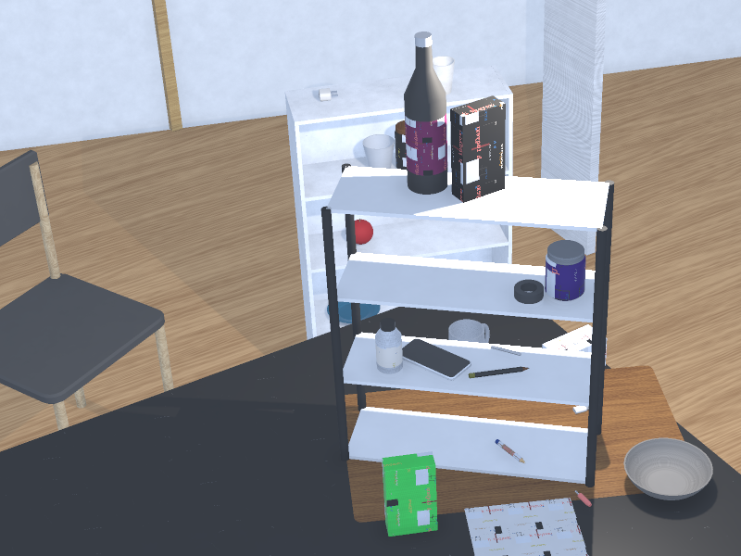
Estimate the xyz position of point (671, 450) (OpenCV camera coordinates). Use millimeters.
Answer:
(604, 347, 2872)

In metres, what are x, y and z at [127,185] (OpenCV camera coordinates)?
(-0.913, -0.346, 5.364)

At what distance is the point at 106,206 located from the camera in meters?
5.24

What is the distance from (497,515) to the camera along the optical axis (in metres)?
2.78

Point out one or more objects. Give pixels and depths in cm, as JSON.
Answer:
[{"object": "bottle", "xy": [388, 347], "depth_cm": 280.1}, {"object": "phone", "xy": [434, 360], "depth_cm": 285.4}]

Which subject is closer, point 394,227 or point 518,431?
point 518,431

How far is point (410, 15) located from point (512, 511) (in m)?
3.25

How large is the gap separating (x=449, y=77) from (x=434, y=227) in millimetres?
518

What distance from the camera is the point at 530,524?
2.75 m

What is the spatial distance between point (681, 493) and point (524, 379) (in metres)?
0.38

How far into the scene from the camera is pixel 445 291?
2721 mm

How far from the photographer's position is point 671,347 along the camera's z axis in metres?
4.35

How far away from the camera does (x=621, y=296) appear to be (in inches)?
180.83

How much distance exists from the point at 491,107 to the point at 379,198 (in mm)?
271

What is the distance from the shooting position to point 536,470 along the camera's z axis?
2870 mm

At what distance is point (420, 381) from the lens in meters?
2.81

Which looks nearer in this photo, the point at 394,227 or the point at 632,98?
the point at 394,227

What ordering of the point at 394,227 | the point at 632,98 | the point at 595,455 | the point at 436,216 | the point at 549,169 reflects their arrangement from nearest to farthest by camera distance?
the point at 436,216 < the point at 595,455 < the point at 394,227 < the point at 549,169 < the point at 632,98
